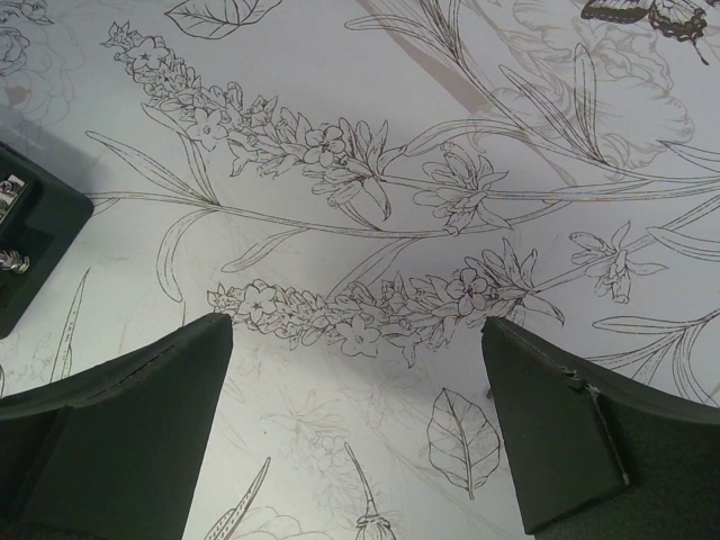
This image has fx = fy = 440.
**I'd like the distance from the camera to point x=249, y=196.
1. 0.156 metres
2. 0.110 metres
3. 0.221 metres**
3

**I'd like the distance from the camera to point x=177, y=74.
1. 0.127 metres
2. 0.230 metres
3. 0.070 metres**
2

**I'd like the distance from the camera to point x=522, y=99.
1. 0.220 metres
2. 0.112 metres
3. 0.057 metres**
1

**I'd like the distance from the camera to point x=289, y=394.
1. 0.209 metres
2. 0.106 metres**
1

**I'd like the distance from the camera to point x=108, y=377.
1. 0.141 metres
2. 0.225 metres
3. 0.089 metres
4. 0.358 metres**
3

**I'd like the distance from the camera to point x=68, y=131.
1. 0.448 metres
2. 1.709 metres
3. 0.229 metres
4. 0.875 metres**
3

